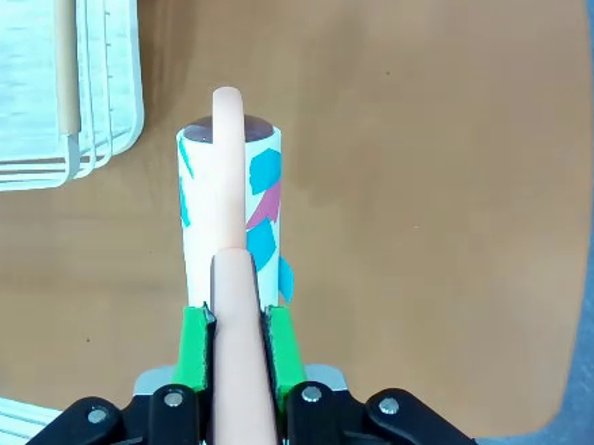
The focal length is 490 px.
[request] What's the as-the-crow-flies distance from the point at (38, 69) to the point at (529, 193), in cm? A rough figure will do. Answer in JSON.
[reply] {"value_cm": 45}
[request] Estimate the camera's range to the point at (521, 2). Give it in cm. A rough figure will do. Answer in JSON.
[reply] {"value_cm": 38}
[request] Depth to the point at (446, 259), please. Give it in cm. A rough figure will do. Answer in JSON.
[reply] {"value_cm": 41}
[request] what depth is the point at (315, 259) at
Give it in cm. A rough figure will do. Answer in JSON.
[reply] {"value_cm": 42}
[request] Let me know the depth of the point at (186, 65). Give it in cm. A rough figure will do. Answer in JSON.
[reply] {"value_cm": 40}
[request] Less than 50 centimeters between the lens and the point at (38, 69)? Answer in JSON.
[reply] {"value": true}
